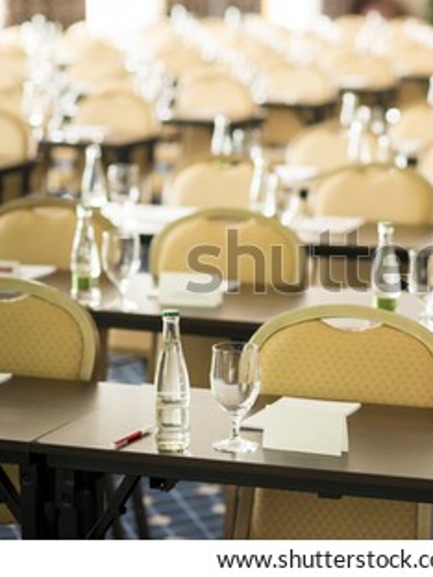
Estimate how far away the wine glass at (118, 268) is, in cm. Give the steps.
Edges: (122, 229), (122, 307)
True span ≈ 22.5 cm
Span in the image = 307 - 229 = 78 px
Focal length ≈ 1750 px
Depth = focal length · true span / span in the image = 1750 · 22.5 / 78 = 504.8 cm
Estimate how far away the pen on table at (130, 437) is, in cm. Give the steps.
Edges: (113, 446), (151, 429)
True span ≈ 8.5 cm
Span in the image = √((151 - 113)² + (446 - 429)²) = 42 px
Depth = focal length · true span / span in the image = 1750 · 8.5 / 42 = 354.2 cm
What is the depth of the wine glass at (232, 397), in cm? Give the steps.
Edges: (235, 342), (235, 454)
True span ≈ 22.0 cm
Span in the image = 454 - 342 = 112 px
Depth = focal length · true span / span in the image = 1750 · 22.0 / 112 = 343.8 cm
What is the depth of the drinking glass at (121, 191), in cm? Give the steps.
Edges: (122, 162), (123, 228)
True span ≈ 25.0 cm
Span in the image = √((123 - 122)² + (228 - 162)²) = 66 px
Depth = focal length · true span / span in the image = 1750 · 25.0 / 66 = 662.9 cm
